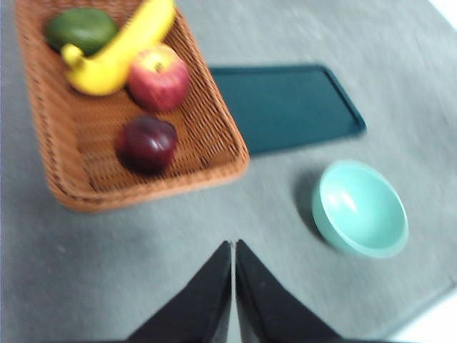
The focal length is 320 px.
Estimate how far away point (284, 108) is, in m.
0.507
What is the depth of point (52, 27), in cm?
37.4
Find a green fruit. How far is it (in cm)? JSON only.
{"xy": [81, 29], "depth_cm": 37.1}
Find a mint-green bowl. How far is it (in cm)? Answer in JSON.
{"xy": [360, 209], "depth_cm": 45.3}
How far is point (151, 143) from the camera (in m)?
0.323
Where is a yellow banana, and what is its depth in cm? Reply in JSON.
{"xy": [118, 48], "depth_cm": 38.3}
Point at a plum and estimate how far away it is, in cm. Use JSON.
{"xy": [147, 143], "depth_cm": 32.1}
